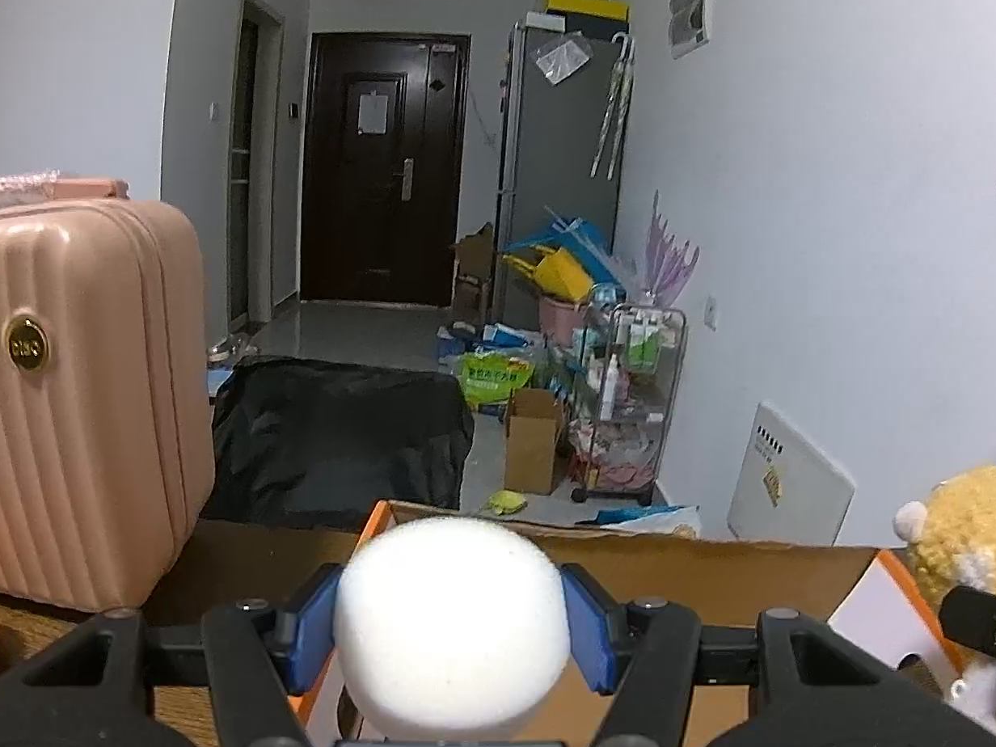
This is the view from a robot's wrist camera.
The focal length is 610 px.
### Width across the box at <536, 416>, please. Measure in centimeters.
17.0 cm

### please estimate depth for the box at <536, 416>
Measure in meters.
2.025 m

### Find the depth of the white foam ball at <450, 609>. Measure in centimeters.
12.5 cm

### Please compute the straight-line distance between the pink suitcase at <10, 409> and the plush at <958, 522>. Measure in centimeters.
40.6 cm

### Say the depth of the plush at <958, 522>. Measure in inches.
5.9 in

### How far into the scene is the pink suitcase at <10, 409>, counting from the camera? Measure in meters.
0.245 m

